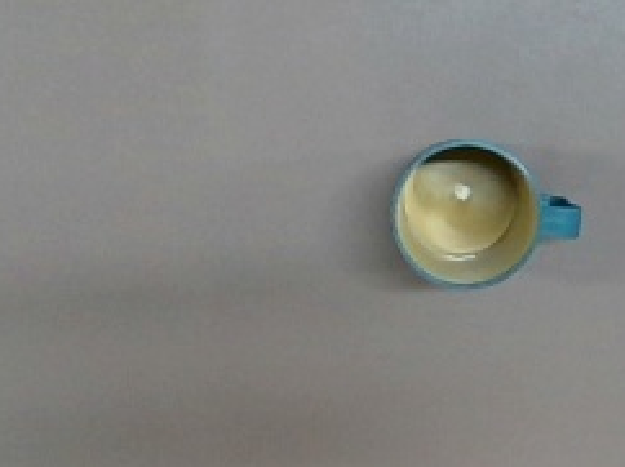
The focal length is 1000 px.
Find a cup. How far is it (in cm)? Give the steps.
Location: (473, 215)
Edge pixels: (400, 252), (531, 175)
Size in pixels = sqrt((531 - 400)^2 + (252 - 175)^2) = 152 px
Real size: about 9.4 cm
Distance = focal length * real size / size in pixels = 1000 * 9.4 / 152 = 61.8 cm
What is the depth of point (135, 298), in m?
0.660
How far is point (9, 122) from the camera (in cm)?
64.0
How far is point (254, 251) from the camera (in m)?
0.650
